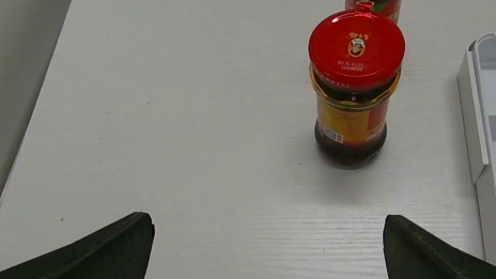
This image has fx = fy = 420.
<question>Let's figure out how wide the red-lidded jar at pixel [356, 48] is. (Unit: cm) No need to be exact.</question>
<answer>6</answer>
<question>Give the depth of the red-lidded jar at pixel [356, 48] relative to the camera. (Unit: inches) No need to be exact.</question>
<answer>11</answer>
